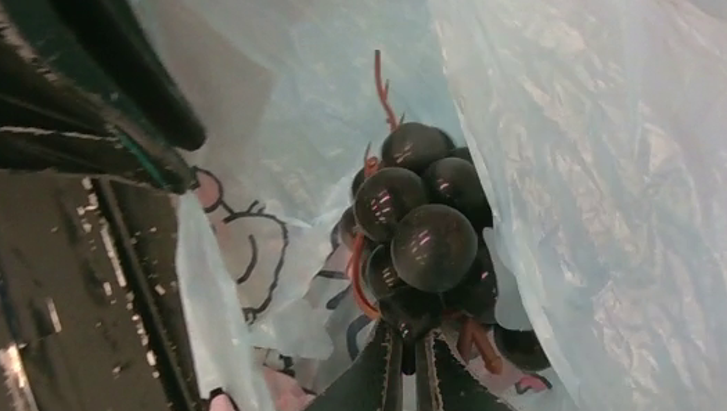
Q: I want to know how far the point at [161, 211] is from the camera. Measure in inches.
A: 12.5 inches.
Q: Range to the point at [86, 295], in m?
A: 0.304 metres.
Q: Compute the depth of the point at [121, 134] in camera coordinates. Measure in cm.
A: 21.2 centimetres.
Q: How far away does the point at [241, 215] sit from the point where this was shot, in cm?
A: 26.5 centimetres.
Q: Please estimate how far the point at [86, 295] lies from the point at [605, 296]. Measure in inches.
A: 10.1 inches.
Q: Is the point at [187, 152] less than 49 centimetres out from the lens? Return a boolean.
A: True
